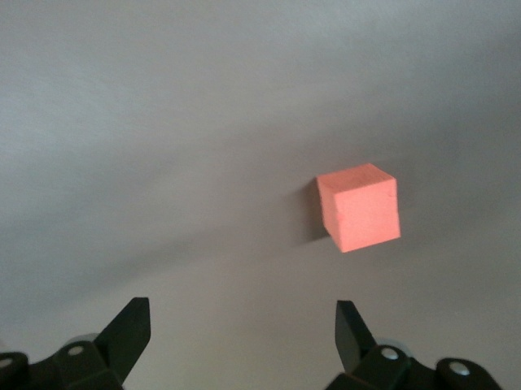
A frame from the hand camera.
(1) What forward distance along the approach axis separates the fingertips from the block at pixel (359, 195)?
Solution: 125 mm
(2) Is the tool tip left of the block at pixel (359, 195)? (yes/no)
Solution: yes
